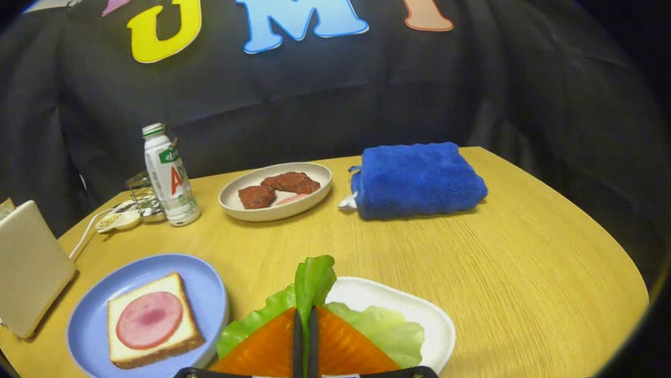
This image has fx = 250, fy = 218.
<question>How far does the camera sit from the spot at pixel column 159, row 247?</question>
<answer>330 millimeters</answer>
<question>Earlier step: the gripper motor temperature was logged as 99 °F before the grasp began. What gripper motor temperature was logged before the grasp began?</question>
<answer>99 °F</answer>
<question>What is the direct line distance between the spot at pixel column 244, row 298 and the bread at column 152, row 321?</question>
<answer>101 millimeters</answer>
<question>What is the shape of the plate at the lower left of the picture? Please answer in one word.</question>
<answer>Round</answer>
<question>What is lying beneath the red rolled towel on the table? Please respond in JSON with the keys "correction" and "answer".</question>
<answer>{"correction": "The towel is blue, not red.", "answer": "The wooden table surface"}</answer>
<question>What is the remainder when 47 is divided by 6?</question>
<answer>Five</answer>
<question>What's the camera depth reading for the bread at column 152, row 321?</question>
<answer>153 millimeters</answer>
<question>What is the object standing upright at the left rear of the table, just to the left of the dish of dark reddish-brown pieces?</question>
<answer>A white bottle</answer>
